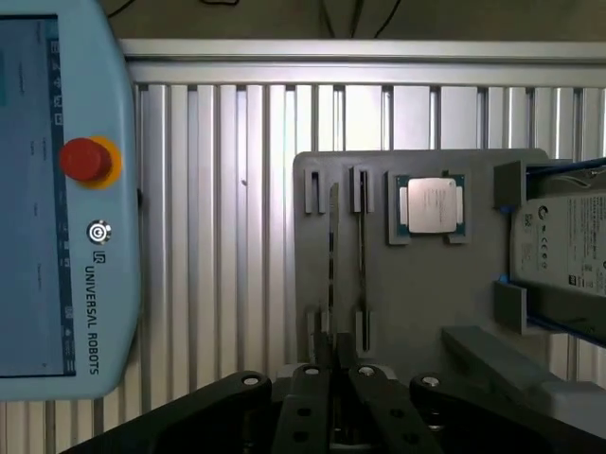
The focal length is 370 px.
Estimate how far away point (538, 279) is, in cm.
25.9
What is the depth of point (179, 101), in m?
0.307
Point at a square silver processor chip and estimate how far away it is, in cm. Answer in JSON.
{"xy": [432, 196], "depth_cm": 28.5}
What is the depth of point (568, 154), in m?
0.308
